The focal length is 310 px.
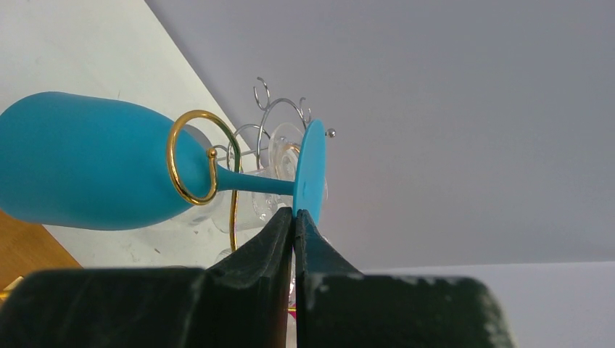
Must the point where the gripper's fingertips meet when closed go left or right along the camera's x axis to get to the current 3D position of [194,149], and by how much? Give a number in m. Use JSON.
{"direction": "left", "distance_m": 0.053}

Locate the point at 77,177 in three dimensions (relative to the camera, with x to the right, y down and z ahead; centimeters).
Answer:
(-10.6, 0.0, 14.4)

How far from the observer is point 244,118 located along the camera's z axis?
0.747 meters

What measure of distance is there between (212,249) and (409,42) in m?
0.536

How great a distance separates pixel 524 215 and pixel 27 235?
1014 millimetres

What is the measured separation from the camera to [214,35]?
603 millimetres

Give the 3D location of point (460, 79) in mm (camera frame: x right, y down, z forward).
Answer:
(285, -182, 576)

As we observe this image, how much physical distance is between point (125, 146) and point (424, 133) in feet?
2.104

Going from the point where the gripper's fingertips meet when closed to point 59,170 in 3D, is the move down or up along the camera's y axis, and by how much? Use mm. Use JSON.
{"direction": "up", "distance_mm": 20}

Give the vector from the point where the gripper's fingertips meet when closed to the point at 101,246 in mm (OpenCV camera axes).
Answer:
(-281, 79, 286)

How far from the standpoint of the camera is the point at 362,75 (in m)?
0.607

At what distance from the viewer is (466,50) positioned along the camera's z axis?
1.751 ft

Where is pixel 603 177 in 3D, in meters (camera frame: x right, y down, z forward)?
(0.657, -0.002, 0.685)

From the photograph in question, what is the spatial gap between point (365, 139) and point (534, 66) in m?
0.336

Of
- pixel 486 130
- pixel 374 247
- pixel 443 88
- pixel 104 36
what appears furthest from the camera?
pixel 374 247

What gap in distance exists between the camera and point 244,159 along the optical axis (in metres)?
0.776

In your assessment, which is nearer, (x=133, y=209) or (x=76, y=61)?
(x=133, y=209)

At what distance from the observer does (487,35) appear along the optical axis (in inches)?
20.04

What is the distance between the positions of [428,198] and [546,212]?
29.4cm

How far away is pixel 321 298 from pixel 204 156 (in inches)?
5.87

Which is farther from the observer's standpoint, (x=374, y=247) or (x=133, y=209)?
(x=374, y=247)

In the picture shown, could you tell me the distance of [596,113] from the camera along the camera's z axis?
22.68 inches

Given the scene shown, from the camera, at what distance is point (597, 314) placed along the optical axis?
2.777 ft

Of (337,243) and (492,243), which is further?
(337,243)

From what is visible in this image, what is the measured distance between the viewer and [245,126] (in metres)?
0.744

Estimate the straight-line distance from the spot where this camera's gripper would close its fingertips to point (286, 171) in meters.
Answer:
0.097

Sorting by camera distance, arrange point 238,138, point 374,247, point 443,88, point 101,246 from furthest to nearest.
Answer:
point 374,247
point 238,138
point 443,88
point 101,246
